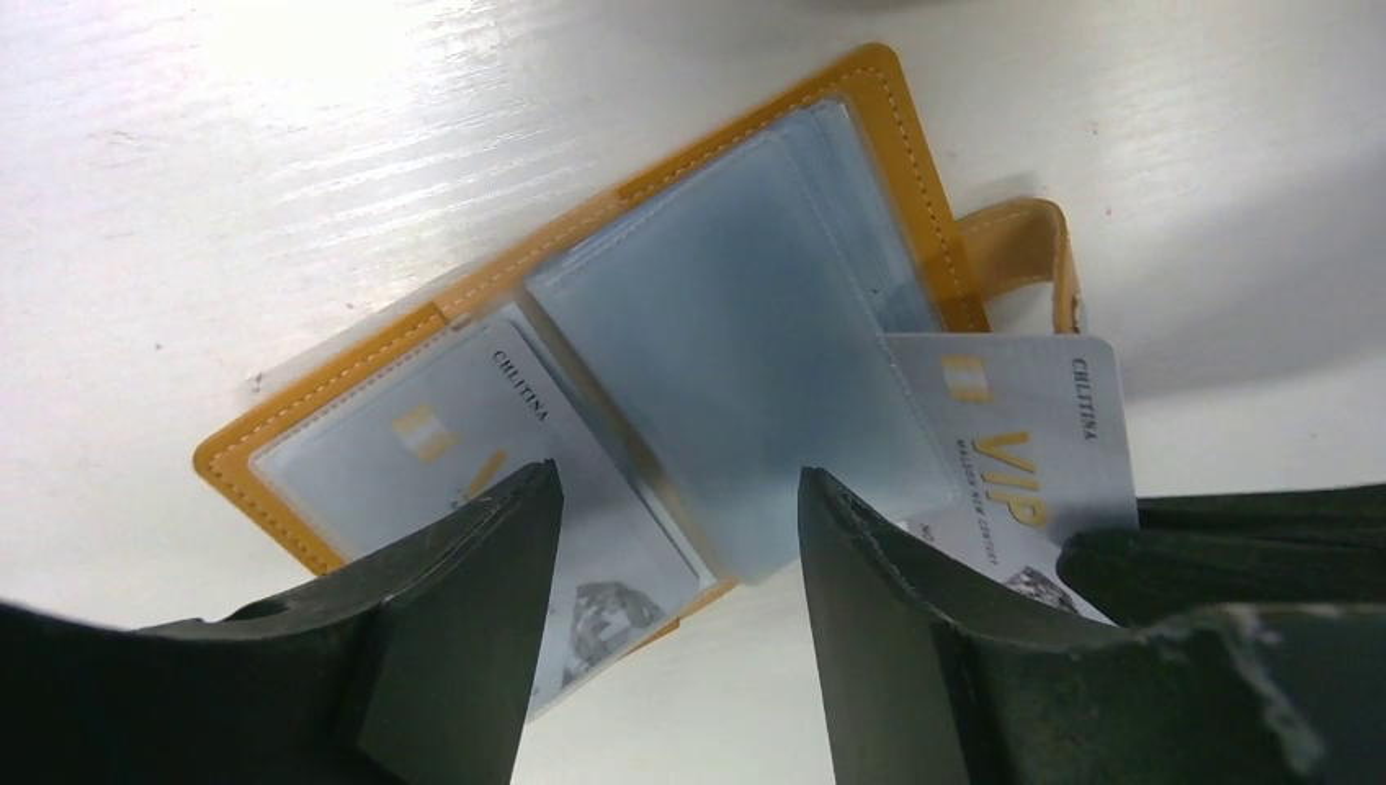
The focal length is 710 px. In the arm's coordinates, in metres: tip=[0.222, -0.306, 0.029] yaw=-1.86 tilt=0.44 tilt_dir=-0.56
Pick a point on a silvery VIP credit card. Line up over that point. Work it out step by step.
Silvery VIP credit card: pixel (1017, 393)
Where the gripper would land: (676, 454)
Offset right in the picture ~ 0.066 m
Offset up in the picture ~ 0.021 m
Picture right, in the arm's axes = (cos(yaw), sin(yaw)) = (cos(-1.86), sin(-1.86)) = (-0.285, -0.958)
Picture up, in the arm's axes = (-sin(yaw), cos(yaw)) = (0.958, -0.285)
Move = offset right * picture right + offset up * picture up = 0.066 * (-0.285, -0.958) + 0.021 * (0.958, -0.285) = (0.001, -0.069) m
New position = tip + move = (0.222, -0.306) + (0.001, -0.069) = (0.223, -0.375) m
Distance to move = sqrt(0.001**2 + (-0.069)**2) = 0.069 m
Lined up before the move (within 0.02 m)? 0.069 >= 0.02, so no
